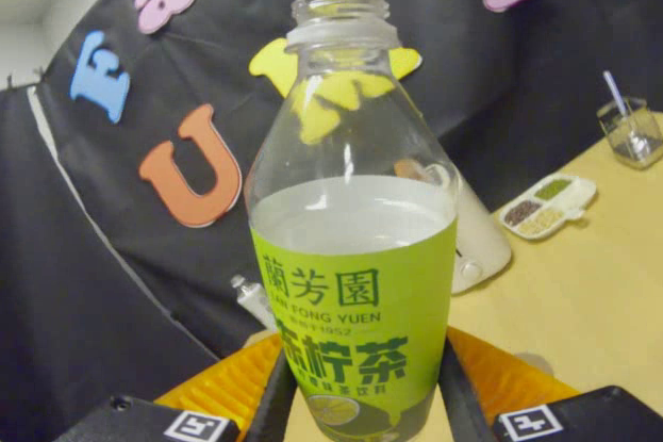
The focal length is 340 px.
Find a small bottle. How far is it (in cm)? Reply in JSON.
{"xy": [350, 219], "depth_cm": 8.2}
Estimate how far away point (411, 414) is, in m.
0.108
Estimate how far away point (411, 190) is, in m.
0.087
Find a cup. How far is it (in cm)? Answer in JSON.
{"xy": [634, 136], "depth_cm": 42.4}
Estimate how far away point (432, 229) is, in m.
0.087
